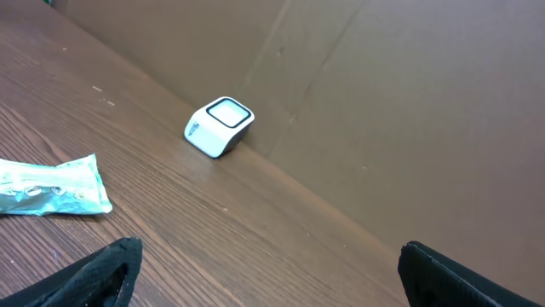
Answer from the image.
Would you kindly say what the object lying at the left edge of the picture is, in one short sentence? It is a shiny, light teal packet.
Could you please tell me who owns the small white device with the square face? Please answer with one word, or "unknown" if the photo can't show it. Unknown
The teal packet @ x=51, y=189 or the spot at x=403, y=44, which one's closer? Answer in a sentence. The teal packet @ x=51, y=189 is closest.
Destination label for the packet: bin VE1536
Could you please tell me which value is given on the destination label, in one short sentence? The destination label gives the value VE1536.
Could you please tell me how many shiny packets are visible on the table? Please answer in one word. One
